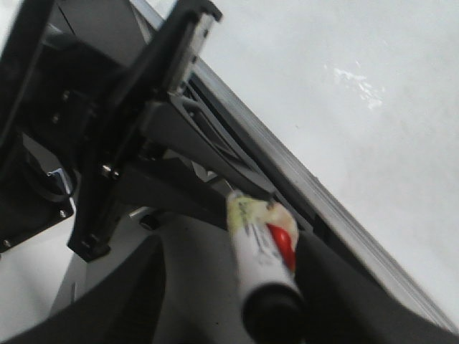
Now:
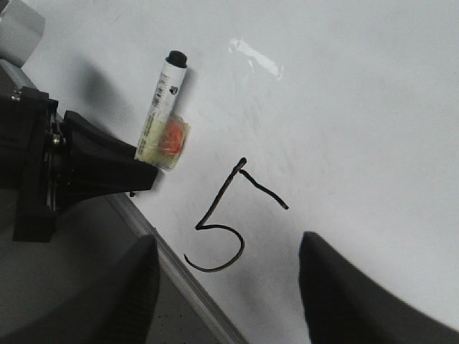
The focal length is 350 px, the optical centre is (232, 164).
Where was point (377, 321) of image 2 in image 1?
on the gripper
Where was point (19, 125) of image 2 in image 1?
moved
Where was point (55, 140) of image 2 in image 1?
moved
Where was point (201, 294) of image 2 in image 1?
[373, 247]
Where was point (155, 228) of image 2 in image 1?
[316, 179]
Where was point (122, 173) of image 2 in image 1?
moved
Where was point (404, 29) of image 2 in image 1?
out of view
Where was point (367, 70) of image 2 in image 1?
out of view
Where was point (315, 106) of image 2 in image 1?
out of view
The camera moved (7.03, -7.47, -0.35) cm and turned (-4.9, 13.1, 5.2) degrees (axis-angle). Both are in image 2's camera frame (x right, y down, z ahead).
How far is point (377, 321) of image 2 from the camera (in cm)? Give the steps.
Match in image 1: it moves with the camera, so can't triangulate
Depth by eye ≈ 6.7 cm
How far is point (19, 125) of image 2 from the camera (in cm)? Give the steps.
Match in image 1: it moved, so can't triangulate
Depth by eye ≈ 22.1 cm
